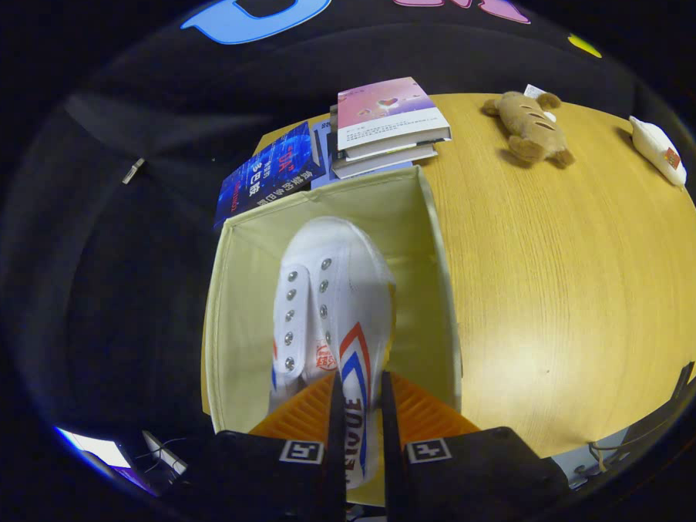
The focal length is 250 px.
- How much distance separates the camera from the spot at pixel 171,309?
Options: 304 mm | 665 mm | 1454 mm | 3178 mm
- 665 mm
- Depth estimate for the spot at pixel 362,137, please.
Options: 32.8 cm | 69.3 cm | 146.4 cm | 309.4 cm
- 32.8 cm
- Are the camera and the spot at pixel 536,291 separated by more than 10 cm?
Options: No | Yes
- Yes
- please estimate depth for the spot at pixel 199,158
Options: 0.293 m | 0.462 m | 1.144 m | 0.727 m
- 0.727 m
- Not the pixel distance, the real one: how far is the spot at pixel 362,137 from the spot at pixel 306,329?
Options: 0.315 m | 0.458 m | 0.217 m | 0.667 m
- 0.315 m
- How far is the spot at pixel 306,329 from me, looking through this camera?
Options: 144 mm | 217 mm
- 144 mm
